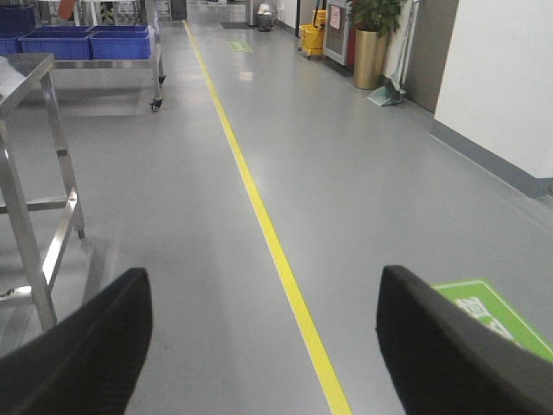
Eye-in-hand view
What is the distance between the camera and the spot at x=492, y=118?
2.56 meters
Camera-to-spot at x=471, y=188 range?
2.40 meters
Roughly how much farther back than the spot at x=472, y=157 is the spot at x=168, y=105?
0.78 meters
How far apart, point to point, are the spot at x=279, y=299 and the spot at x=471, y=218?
1.15 meters
